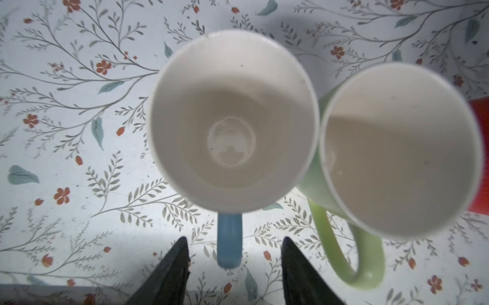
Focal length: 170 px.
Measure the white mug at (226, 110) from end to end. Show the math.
Real size: about 8.2 cm
Endpoints: (185, 45), (280, 197)
Size in the image = sqrt((280 - 185)^2 + (197 - 45)^2) = 179 px
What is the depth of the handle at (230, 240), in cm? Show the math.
Real size: about 1.3 cm
Endpoints: (217, 240), (242, 240)
Size in the image = 242 - 217 = 25 px
Depth = focal length * real size / size in the image = 170 * 1.3 / 25 = 8.8 cm
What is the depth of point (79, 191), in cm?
17.6
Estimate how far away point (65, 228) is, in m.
0.173
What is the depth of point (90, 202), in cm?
17.6
